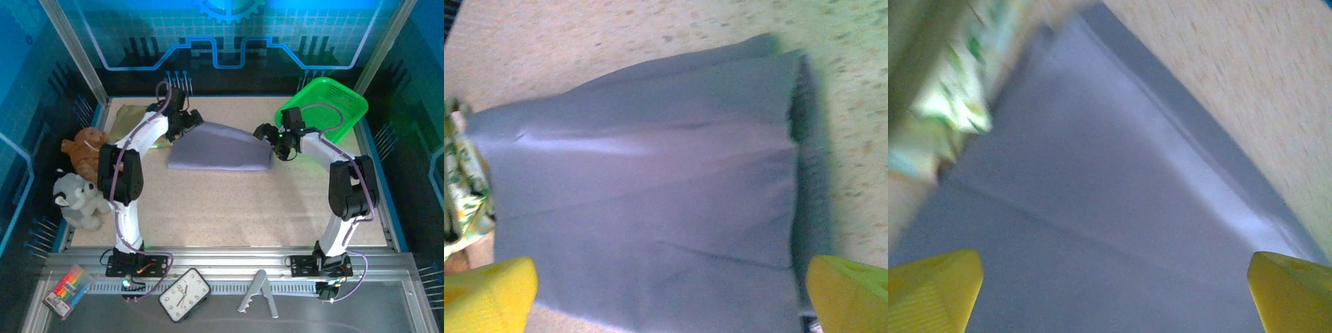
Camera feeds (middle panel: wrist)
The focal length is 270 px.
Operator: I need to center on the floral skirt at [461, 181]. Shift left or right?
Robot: left
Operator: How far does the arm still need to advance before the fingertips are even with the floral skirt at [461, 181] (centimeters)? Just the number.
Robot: 24.8
